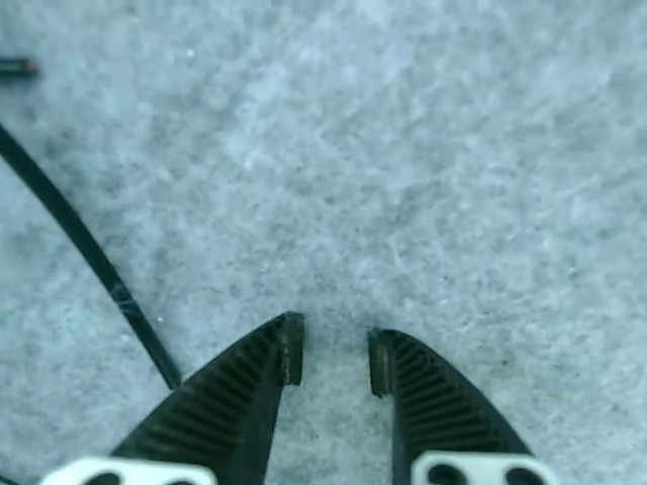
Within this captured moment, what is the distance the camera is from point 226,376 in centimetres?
9.8

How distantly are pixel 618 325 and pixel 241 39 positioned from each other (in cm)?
13.6

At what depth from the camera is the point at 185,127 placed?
12.7 centimetres

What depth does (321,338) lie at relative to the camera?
14.9 cm

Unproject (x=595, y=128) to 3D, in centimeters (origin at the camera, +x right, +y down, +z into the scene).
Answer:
(6.7, -3.0, 11.8)

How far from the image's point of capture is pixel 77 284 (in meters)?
0.15

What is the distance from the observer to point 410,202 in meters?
0.13

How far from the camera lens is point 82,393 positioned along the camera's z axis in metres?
0.17

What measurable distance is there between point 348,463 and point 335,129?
12.1 centimetres

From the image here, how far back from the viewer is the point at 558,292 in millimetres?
136

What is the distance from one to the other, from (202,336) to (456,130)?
103 millimetres

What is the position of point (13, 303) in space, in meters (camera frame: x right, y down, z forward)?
(-0.107, 0.020, 0.152)

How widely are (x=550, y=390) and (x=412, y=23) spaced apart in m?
0.12

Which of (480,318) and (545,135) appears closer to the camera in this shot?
(545,135)

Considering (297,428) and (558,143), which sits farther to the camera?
(297,428)

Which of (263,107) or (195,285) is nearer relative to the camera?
(263,107)

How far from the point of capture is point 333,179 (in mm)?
129

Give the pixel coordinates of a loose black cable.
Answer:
(82, 244)
